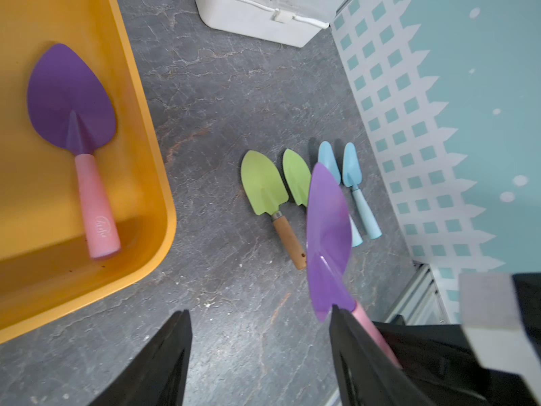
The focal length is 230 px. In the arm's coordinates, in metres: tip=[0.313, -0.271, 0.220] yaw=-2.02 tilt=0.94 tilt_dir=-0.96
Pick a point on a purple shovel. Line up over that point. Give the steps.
Purple shovel: at (68, 100)
Where the gripper would land: (157, 293)
Gap right in the picture ≈ -0.116 m
Gap up in the picture ≈ 0.184 m
Picture right, in the arm's axes = (cos(yaw), sin(yaw)) = (cos(-2.02), sin(-2.02)) = (-0.434, -0.901)
Picture up, in the arm's axes = (-sin(yaw), cos(yaw)) = (0.901, -0.434)
Move = gap right × picture right + gap up × picture up = -0.116 × (-0.434, -0.901) + 0.184 × (0.901, -0.434) = (0.216, 0.025) m
New position = tip + move = (0.313, -0.271) + (0.216, 0.025) = (0.529, -0.246) m
Distance to move = √(0.216² + 0.025²) = 0.217 m
Lined up before the move (within 0.02 m)? 0.217 ≥ 0.02, so no
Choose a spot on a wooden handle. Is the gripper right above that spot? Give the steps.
Wooden handle: at (293, 247)
Where the gripper would land: (157, 293)
Gap right in the picture ≈ 0.182 m
Gap up in the picture ≈ 0.057 m
Picture right, in the arm's axes = (cos(yaw), sin(yaw)) = (cos(-2.02), sin(-2.02)) = (-0.434, -0.901)
Picture up, in the arm's axes = (-sin(yaw), cos(yaw)) = (0.901, -0.434)
Move = gap right × picture right + gap up × picture up = 0.182 × (-0.434, -0.901) + 0.057 × (0.901, -0.434) = (-0.028, -0.189) m
New position = tip + move = (0.313, -0.271) + (-0.028, -0.189) = (0.285, -0.460) m
Distance to move = √((-0.028)² + (-0.189)²) = 0.191 m
Lined up (within 0.02 m)? 0.191 ≥ 0.02, so no
